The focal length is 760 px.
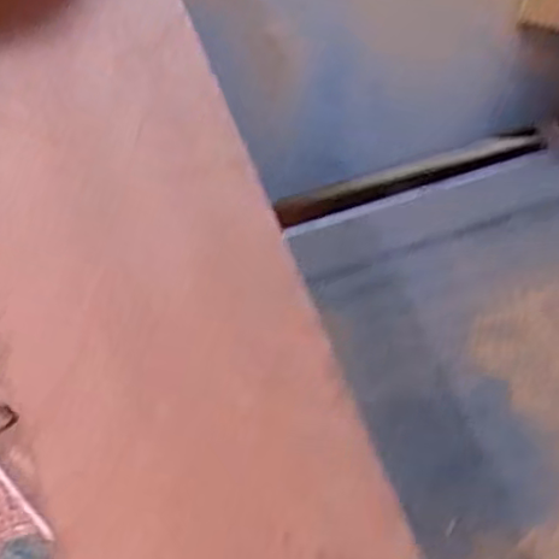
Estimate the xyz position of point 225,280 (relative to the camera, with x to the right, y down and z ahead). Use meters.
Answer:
(-0.021, 0.000, 0.296)

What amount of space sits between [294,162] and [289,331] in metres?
0.258

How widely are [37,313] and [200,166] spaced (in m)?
0.089

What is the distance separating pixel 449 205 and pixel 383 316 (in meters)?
0.071

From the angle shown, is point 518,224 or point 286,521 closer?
point 286,521

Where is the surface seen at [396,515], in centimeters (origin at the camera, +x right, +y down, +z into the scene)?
(4.1, 8.2, 26.1)

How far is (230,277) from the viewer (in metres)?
0.297

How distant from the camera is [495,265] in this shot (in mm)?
365

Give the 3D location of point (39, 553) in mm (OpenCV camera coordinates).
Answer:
(-312, 356, 944)

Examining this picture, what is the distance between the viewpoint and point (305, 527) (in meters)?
0.258

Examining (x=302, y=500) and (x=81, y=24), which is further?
(x=81, y=24)

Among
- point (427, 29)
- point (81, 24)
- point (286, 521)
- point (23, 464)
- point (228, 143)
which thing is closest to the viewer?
point (286, 521)

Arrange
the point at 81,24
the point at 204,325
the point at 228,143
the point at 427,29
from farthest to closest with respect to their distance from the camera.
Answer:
1. the point at 427,29
2. the point at 81,24
3. the point at 228,143
4. the point at 204,325

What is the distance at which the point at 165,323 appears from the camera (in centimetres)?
28.6

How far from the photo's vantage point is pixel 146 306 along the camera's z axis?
286mm

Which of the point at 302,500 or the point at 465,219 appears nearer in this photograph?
the point at 302,500

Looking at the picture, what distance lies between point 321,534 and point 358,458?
0.031 m

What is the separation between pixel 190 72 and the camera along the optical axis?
0.340m

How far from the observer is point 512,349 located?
1.135 feet

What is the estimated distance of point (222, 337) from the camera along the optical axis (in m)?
0.287

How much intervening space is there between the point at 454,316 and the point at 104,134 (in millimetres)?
174

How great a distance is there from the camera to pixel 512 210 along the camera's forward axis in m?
0.381

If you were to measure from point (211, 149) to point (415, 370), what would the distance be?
0.130 meters
